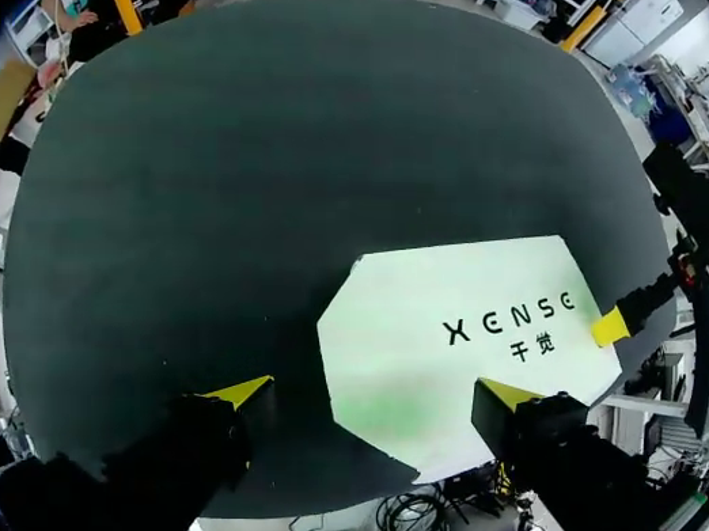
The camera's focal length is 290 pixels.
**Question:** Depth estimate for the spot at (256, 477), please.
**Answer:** 0.182 m

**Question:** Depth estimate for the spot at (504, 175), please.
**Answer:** 0.269 m

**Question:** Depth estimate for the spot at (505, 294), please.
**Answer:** 0.189 m

